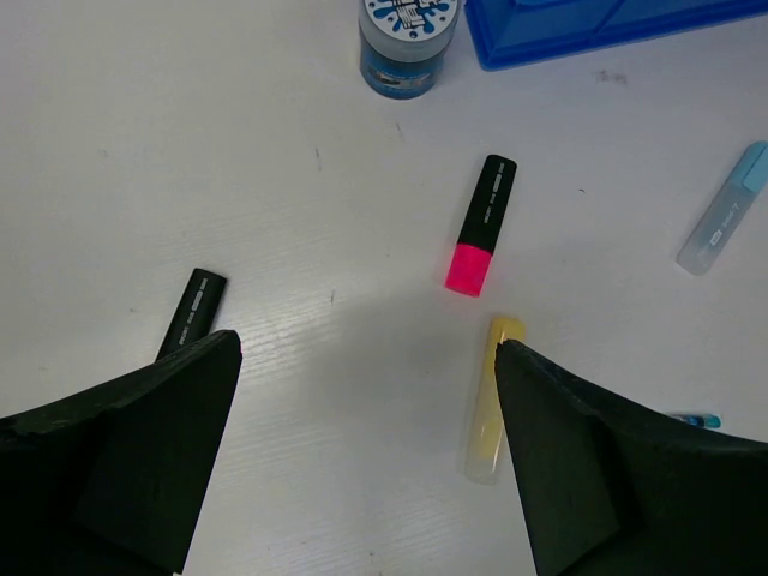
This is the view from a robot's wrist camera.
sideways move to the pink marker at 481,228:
Right: 7.4cm
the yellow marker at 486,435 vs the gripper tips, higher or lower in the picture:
Lower
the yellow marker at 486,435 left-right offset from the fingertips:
Right: 7.8cm
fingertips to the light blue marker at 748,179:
36.4cm
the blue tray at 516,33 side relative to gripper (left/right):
Right
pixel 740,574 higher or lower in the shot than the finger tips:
Lower
